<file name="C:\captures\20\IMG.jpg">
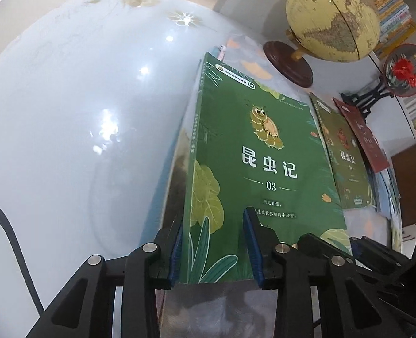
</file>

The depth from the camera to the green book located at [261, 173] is 15 cm.
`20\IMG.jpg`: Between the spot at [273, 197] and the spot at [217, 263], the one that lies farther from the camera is the spot at [273, 197].
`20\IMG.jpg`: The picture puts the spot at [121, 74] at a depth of 17 cm.
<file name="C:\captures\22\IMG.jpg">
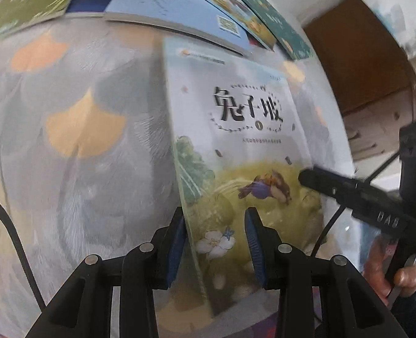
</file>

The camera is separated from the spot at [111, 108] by 11 cm.
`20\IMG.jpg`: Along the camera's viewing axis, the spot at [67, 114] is 13 cm out.
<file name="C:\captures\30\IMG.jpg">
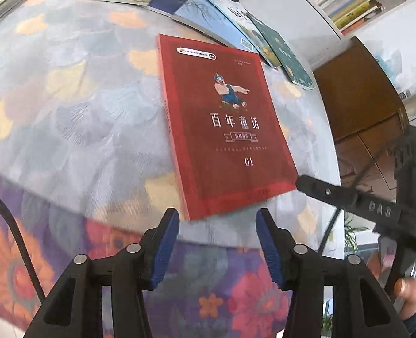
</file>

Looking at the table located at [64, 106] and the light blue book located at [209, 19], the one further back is the light blue book.
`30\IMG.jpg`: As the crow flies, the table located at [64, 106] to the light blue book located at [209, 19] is 26 cm.
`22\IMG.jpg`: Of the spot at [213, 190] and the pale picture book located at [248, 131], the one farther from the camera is the pale picture book located at [248, 131].
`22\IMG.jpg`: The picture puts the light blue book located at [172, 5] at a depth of 14 cm.
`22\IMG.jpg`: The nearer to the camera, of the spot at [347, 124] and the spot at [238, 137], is the spot at [238, 137].
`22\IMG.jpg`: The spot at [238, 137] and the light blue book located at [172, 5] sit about 16 cm from each other.
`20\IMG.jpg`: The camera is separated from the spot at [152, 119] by 17 cm.
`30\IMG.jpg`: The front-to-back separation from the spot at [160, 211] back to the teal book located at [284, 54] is 24 cm.
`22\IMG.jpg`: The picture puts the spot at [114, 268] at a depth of 7 cm.
